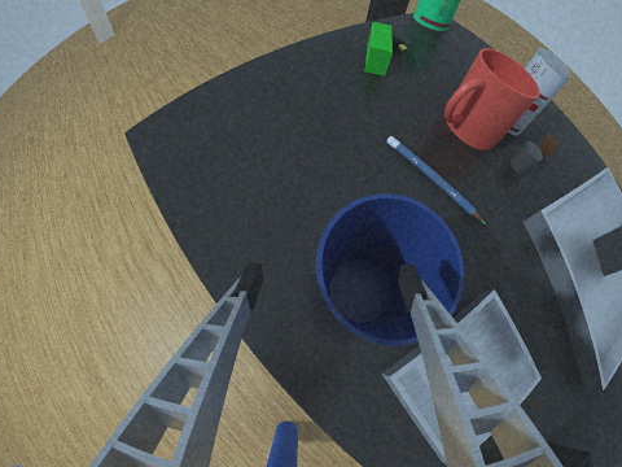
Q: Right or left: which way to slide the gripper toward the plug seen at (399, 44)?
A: right
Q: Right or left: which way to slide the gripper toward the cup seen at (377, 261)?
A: right
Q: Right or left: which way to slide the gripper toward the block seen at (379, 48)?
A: right
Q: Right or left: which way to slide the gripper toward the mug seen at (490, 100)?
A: right
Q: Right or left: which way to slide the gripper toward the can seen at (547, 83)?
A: right
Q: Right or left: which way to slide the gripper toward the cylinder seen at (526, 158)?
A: right
